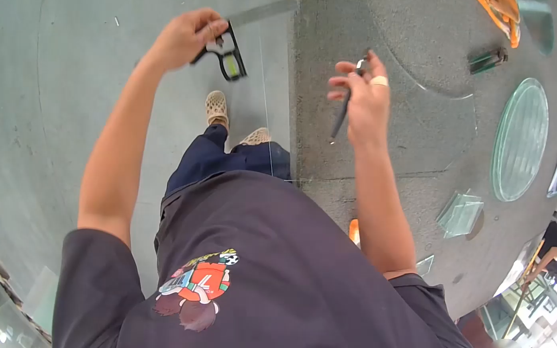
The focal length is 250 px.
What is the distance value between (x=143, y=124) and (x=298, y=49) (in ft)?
0.950

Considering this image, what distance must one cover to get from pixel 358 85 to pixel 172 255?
0.349 metres

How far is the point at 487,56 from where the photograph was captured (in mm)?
417

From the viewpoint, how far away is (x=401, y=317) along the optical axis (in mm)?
200

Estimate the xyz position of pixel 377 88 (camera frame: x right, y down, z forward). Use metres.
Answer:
(0.142, -0.125, 0.321)

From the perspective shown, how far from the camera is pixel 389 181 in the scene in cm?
33.0

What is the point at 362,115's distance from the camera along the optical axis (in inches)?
12.26

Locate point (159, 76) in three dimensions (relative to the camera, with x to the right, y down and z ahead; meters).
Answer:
(-0.165, -0.138, 0.294)

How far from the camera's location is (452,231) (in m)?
0.571

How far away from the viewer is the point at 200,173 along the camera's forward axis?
18.89 inches

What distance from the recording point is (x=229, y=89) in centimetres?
116.7

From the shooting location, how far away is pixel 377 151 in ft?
1.047

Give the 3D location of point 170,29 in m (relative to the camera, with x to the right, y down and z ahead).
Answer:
(-0.149, -0.204, 0.276)

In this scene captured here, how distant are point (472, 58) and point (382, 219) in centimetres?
50.1

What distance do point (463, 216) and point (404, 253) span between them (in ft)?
1.275

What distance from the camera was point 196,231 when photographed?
0.306 m

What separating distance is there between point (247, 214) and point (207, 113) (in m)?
0.958

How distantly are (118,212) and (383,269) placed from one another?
1.311 ft
